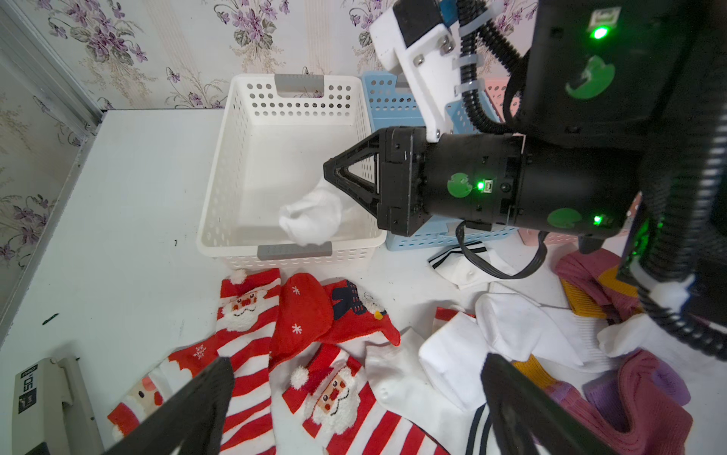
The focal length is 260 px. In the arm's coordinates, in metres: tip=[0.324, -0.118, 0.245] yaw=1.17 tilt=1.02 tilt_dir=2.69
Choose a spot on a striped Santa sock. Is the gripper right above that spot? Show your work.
Striped Santa sock: at (329, 399)
Spot straight below the gripper: (343, 382)
Error right in the image ≈ -0.014 m
Error up in the image ≈ -0.015 m
Image right, in the arm's axes = (cos(yaw), sin(yaw)) = (cos(1.17), sin(1.17)) = (0.390, 0.921)
Image up, in the arm's axes = (-sin(yaw), cos(yaw)) = (-0.921, 0.390)
Move = error right × image right + error up × image up = -0.014 × (0.390, 0.921) + (-0.015) × (-0.921, 0.390) = (0.008, -0.019) m
Goal = tip + move = (0.324, -0.118) + (0.008, -0.019) = (0.332, -0.137) m
Length of the move = √(0.008² + (-0.019)²) = 0.021 m
Lined up (within 0.02 m)? 0.021 ≥ 0.02, so no
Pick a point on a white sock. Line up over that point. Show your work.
White sock: at (405, 392)
Spot straight below the gripper: (343, 382)
Error right in the image ≈ 0.069 m
Error up in the image ≈ -0.009 m
Image right, in the arm's axes = (cos(yaw), sin(yaw)) = (cos(1.17), sin(1.17)) = (0.390, 0.921)
Image up, in the arm's axes = (-sin(yaw), cos(yaw)) = (-0.921, 0.390)
Move = error right × image right + error up × image up = 0.069 × (0.390, 0.921) + (-0.009) × (-0.921, 0.390) = (0.035, 0.060) m
Goal = tip + move = (0.324, -0.118) + (0.035, 0.060) = (0.359, -0.058) m
Length of the move = √(0.035² + 0.060²) = 0.069 m
Lined up before the move (within 0.02 m)? 0.069 ≥ 0.02, so no
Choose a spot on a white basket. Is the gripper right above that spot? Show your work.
White basket: at (278, 139)
Spot straight below the gripper: (343, 382)
Error right in the image ≈ -0.127 m
Error up in the image ≈ 0.353 m
Image right, in the arm's axes = (cos(yaw), sin(yaw)) = (cos(1.17), sin(1.17)) = (0.390, 0.921)
Image up, in the arm's axes = (-sin(yaw), cos(yaw)) = (-0.921, 0.390)
Move = error right × image right + error up × image up = -0.127 × (0.390, 0.921) + 0.353 × (-0.921, 0.390) = (-0.375, 0.021) m
Goal = tip + move = (0.324, -0.118) + (-0.375, 0.021) = (-0.051, -0.097) m
Length of the move = √((-0.375)² + 0.021²) = 0.376 m
Lined up (within 0.02 m)? 0.376 ≥ 0.02, so no
